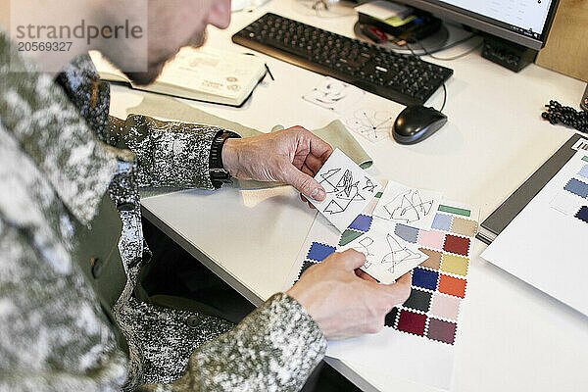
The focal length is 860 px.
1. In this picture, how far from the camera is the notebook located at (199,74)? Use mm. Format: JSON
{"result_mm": 1297}
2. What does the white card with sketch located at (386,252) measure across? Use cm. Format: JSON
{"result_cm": 7}
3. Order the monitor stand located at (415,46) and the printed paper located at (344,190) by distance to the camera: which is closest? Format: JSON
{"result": "printed paper"}
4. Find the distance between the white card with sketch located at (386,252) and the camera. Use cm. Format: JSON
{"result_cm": 103}
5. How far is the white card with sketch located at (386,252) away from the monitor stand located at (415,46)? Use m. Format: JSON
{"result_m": 0.48}
